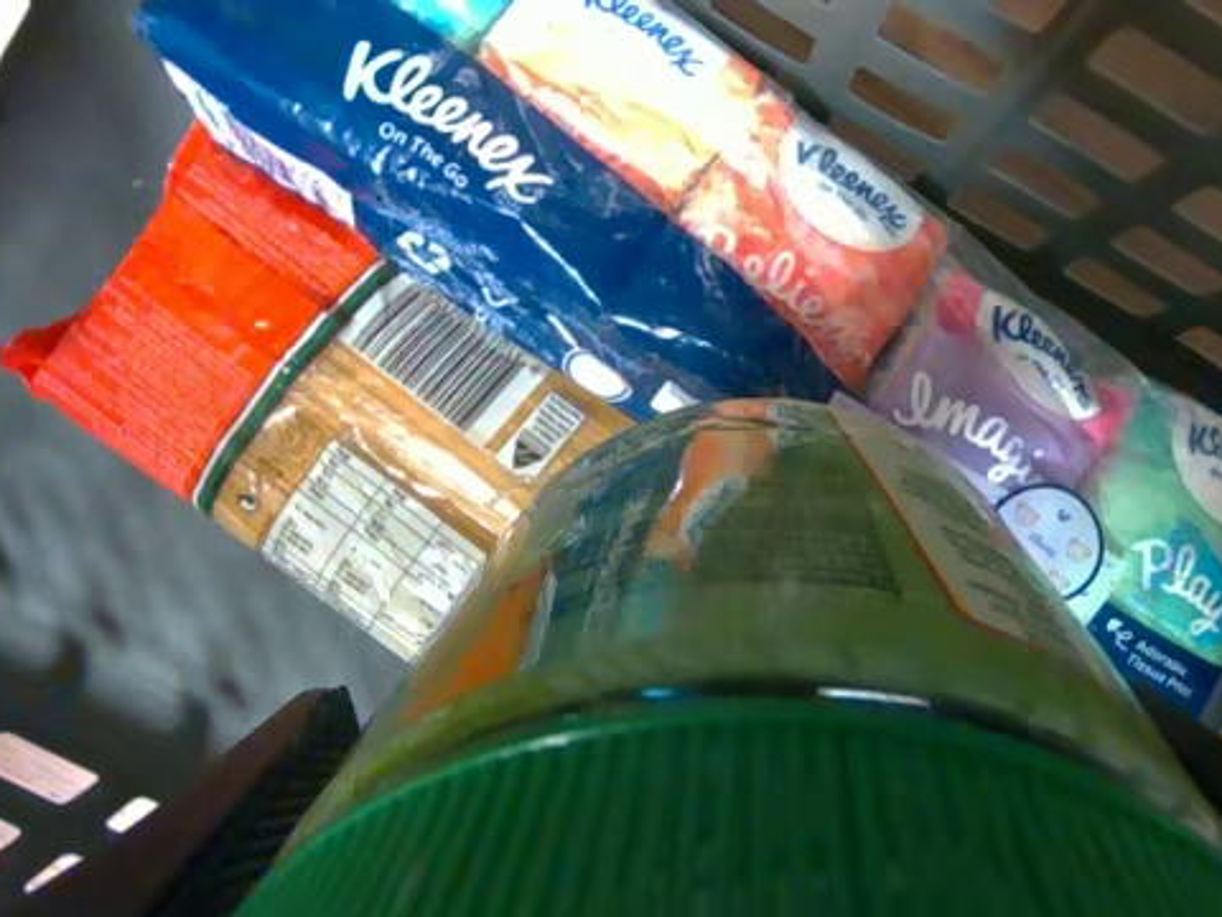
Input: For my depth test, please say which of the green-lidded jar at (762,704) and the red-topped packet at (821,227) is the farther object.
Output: red-topped packet
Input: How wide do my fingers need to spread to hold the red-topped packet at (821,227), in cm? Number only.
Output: 5.5
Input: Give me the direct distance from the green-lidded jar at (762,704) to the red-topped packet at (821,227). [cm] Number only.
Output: 14.8
